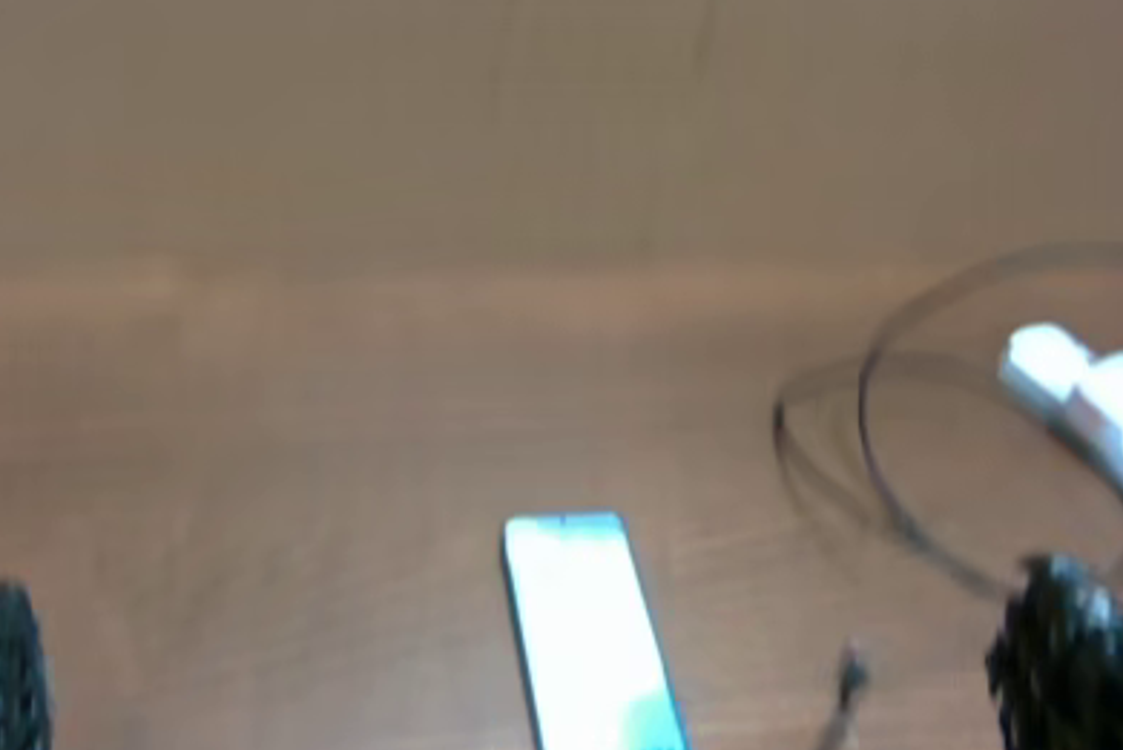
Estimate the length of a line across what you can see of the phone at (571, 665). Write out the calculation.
True size ≈ 7.2 cm
Opposite edges: (526, 675), (656, 649)
Apparent size = √((656 − 526)² + (675 − 649)²) = 133 px
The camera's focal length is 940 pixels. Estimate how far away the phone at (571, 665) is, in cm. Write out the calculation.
Distance from the camera = focal length × true size / apparent size = 940 × 7.2 / 133 = 50.9 cm
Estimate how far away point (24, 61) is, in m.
0.565
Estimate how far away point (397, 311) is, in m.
0.683
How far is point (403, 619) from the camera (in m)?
0.506
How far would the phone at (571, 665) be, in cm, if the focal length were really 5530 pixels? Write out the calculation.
Distance from the camera = focal length × true size / apparent size = 5530 × 7.2 / 133 = 299.4 cm
